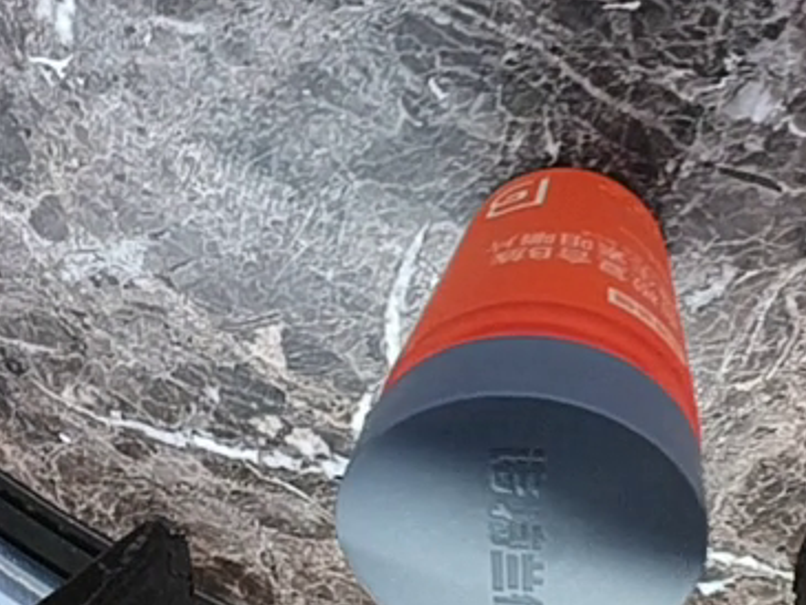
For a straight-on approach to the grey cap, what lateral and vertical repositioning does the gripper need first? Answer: 0.1 in right, 0.5 in up.
